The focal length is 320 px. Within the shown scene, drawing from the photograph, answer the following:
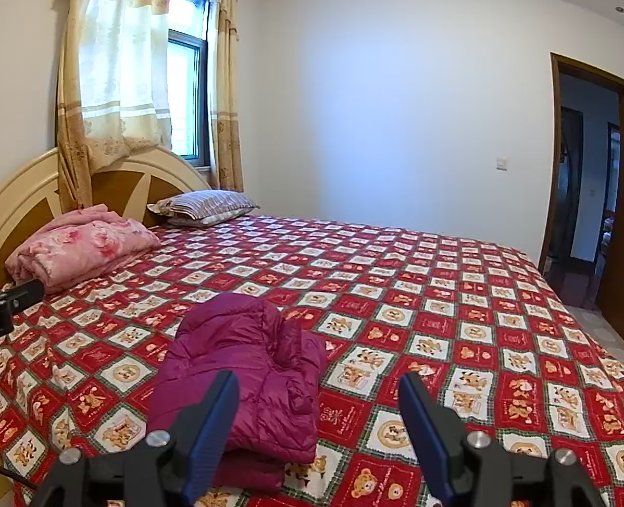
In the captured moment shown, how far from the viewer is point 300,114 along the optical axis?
2.471m

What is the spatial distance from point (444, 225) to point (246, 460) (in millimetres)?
2362

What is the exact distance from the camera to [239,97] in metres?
2.294

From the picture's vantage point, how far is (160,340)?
57.2 cm

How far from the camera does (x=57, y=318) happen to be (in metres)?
0.625

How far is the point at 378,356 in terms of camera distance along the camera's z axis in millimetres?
547

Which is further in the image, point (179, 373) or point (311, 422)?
point (179, 373)

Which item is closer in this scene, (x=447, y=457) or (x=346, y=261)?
(x=447, y=457)

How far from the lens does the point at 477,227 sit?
88.13 inches

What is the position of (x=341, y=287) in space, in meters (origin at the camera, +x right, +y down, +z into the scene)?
(0.079, 0.090, 0.850)

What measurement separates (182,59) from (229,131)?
691 millimetres

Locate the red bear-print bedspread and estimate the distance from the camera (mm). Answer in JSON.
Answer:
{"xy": [480, 336], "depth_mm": 599}

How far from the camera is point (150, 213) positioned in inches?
65.36

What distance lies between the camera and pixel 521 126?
1.906 m

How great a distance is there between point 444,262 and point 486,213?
1.422 m

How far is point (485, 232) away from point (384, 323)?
1987mm

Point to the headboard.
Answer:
(11,206)

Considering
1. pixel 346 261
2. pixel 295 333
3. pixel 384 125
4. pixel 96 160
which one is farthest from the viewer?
pixel 384 125

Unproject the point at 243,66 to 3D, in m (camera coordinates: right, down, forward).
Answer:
(-0.557, -1.566, 2.275)
